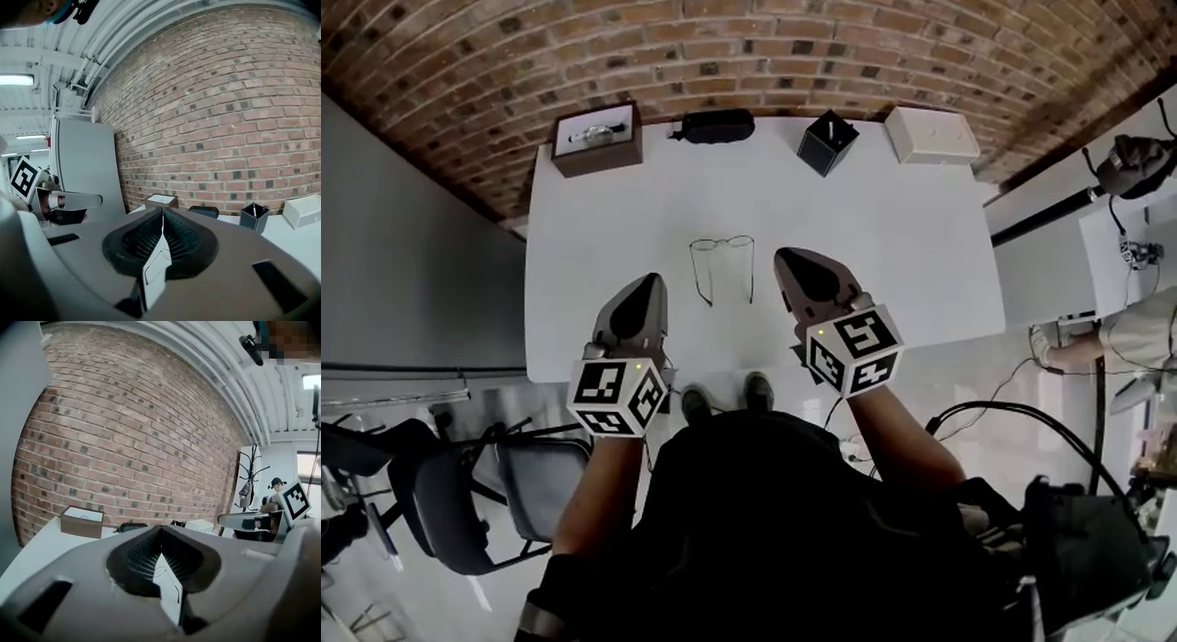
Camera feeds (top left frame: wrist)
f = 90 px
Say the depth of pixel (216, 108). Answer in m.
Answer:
Approx. 0.430 meters
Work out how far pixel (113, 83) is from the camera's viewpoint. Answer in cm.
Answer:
Approx. 97.7 centimeters
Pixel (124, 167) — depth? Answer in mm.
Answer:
Approx. 924 millimeters
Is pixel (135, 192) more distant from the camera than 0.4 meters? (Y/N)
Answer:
Y
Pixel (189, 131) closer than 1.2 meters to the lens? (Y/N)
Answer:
Y
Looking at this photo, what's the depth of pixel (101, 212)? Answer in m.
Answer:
Approx. 0.691 meters
